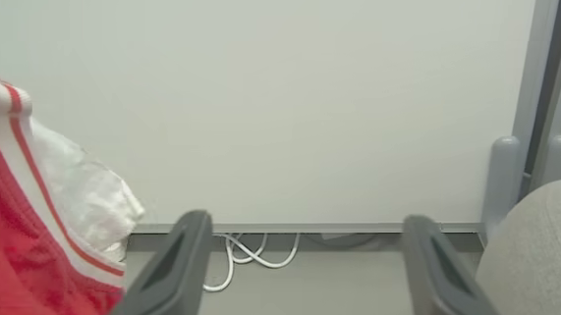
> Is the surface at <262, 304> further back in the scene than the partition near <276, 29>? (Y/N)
Y.
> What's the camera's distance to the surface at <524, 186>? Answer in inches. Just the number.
29.8
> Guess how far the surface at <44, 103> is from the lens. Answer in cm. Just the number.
79.1
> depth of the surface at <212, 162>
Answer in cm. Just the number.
80.2
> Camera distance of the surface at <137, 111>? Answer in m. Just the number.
0.775
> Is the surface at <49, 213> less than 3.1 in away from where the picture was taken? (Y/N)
N.
